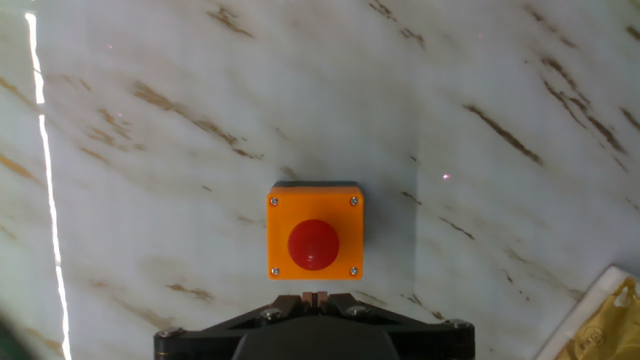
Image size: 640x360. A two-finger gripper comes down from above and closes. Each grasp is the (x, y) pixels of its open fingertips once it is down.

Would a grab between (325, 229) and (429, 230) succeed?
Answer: No

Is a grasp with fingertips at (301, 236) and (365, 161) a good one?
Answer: No

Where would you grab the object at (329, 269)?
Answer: [[264, 227], [367, 227]]

